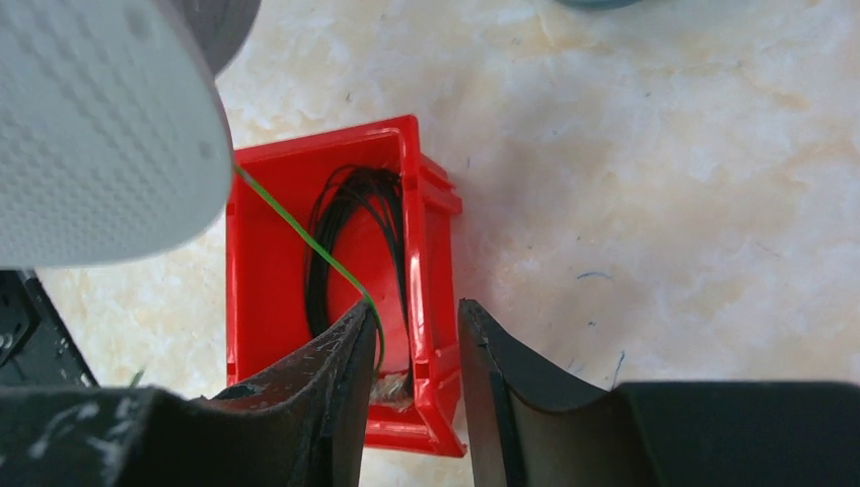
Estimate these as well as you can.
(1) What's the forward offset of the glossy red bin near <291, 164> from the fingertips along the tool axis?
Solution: 11.6 cm more.
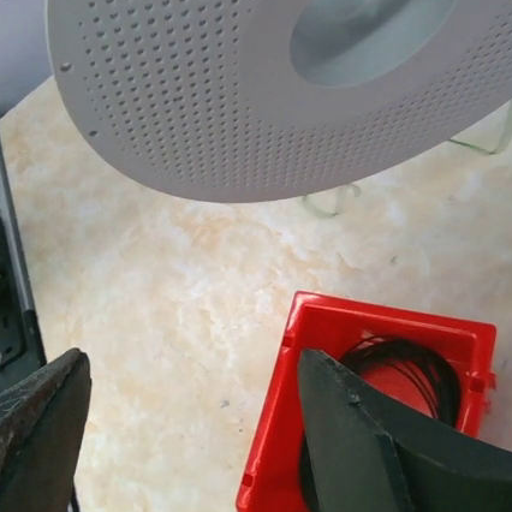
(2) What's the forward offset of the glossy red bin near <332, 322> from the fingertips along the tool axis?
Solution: 12.2 cm more.
